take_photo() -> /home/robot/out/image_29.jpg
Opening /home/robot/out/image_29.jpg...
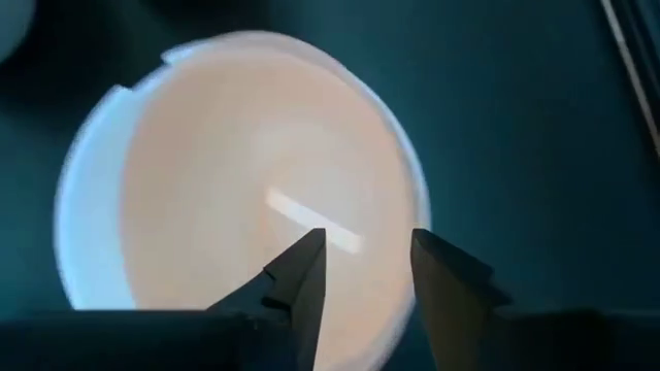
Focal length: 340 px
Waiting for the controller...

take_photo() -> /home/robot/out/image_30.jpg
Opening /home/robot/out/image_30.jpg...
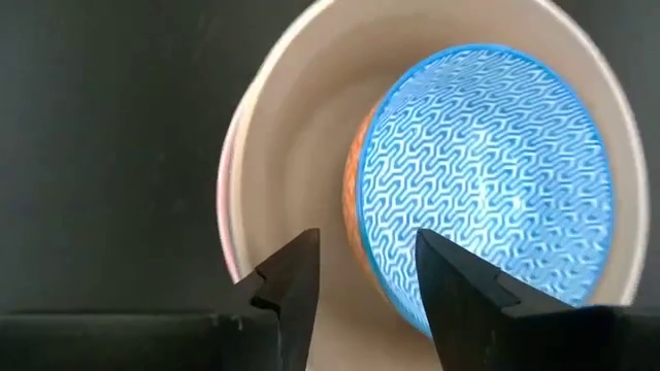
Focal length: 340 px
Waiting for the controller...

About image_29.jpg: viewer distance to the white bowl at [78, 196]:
17.5 cm
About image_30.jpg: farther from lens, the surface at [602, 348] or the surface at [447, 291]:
the surface at [447, 291]
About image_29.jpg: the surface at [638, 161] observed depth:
25.7 cm
